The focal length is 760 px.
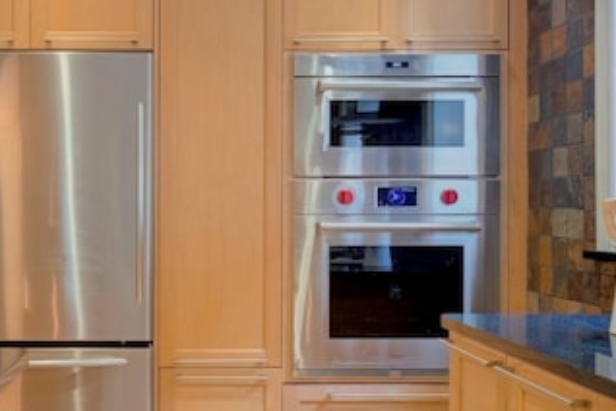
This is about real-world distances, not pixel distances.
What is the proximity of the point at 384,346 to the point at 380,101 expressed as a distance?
97cm

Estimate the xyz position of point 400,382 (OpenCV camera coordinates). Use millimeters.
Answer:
(360, 705, 3038)

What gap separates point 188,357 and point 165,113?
96 cm

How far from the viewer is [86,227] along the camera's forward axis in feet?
9.26

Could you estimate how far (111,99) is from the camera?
2856 mm

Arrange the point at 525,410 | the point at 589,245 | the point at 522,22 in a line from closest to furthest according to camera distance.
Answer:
the point at 525,410, the point at 589,245, the point at 522,22

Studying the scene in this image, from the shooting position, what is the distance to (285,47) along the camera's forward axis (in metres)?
3.04

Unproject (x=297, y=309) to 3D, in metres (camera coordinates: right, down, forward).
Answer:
(-0.05, 0.41, 2.99)

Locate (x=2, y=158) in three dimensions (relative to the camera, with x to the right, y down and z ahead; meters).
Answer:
(-1.16, -0.18, 2.79)

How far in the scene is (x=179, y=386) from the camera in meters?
2.91

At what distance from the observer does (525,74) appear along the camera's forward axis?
3.14m

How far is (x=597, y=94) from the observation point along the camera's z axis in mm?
2605

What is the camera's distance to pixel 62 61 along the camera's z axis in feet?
9.32

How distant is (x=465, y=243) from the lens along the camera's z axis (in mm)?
3084

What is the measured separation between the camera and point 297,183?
301 cm

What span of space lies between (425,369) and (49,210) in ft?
5.25

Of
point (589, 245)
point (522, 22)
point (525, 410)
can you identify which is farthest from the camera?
point (522, 22)

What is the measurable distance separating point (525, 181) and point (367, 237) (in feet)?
2.20

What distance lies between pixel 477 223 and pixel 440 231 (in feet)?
0.50

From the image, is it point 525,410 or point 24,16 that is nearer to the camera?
point 525,410

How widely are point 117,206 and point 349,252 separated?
36.5 inches

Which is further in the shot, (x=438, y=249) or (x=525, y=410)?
(x=438, y=249)
